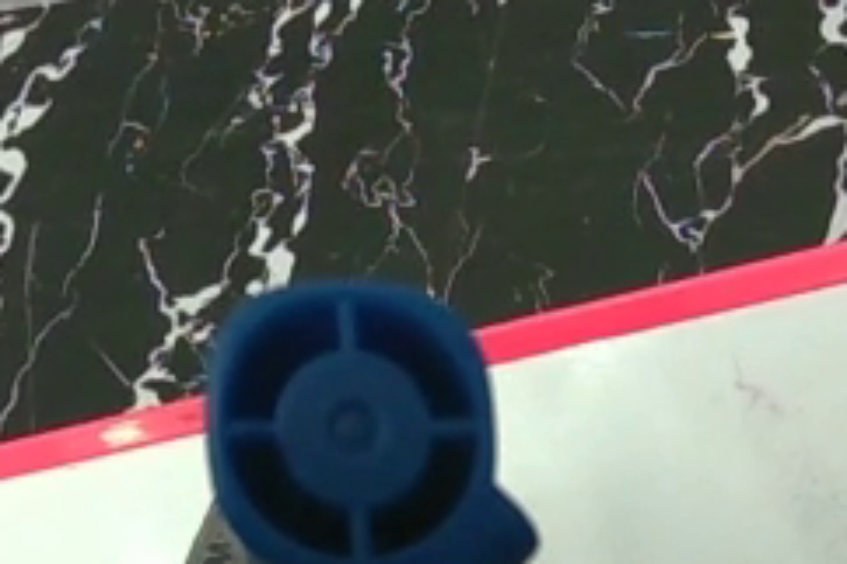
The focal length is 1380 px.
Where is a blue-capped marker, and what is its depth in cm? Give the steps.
Location: (355, 453)
Endpoints: (230, 521), (492, 443)
Size in pixels = √((492 - 230)² + (521 - 443)²) = 273 px
True size ≈ 1.2 cm
Depth = focal length × true size / size in pixels = 1380 × 1.2 / 273 = 6.1 cm
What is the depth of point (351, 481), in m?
0.060
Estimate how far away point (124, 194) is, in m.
0.557
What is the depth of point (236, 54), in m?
0.588
